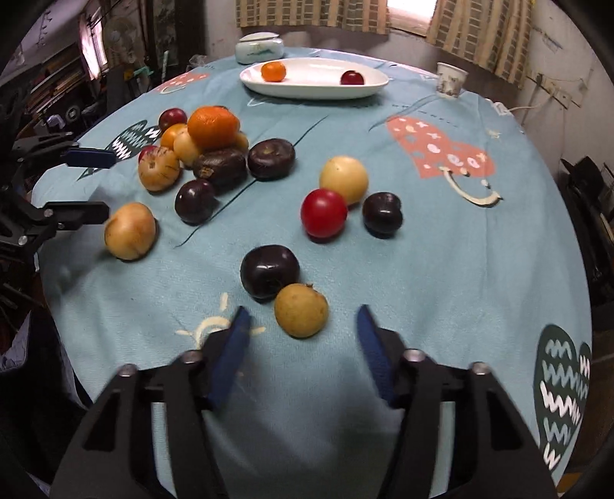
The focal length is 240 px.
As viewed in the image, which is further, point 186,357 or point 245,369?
point 245,369

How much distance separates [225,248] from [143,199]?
4.34 inches

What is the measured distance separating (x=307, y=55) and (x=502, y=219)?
660 mm

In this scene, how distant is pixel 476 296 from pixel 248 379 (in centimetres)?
15.3

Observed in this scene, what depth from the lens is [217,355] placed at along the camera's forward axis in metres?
0.078

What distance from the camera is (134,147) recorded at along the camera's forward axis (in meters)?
0.240

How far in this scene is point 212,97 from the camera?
1.049ft

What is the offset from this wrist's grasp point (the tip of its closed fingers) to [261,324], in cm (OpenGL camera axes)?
(-2.4, -0.4, 0.6)

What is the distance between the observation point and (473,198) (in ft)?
0.614

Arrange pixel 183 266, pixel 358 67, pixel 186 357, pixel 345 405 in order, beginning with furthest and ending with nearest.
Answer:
pixel 358 67 > pixel 183 266 > pixel 345 405 > pixel 186 357

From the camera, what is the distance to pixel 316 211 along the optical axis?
14.2 cm

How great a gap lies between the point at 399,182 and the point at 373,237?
73 millimetres

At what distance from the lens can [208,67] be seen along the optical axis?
466 mm

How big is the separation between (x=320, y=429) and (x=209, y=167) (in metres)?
0.188

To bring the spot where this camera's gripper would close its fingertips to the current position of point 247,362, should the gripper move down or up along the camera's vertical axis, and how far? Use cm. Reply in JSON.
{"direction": "down", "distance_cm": 2.2}

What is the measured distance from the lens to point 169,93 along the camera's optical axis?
36.3 cm

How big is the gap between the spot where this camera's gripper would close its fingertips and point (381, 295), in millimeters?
46

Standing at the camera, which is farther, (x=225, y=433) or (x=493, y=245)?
(x=493, y=245)

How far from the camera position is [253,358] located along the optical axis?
0.112 meters

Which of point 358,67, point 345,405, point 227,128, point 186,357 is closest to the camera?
point 186,357

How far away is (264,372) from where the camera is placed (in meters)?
0.108

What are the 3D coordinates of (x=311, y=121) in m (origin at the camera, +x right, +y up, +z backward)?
(0.009, 0.152, -0.249)

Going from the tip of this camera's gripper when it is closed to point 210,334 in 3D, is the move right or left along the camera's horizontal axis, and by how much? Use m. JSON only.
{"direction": "left", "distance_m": 0.041}

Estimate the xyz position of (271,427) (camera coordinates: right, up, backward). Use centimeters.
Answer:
(-1.6, -8.6, -9.2)

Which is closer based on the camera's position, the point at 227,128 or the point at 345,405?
the point at 345,405

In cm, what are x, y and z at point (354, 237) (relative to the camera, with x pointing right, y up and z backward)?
(3.4, 0.9, -15.9)

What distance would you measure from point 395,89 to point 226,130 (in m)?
0.376
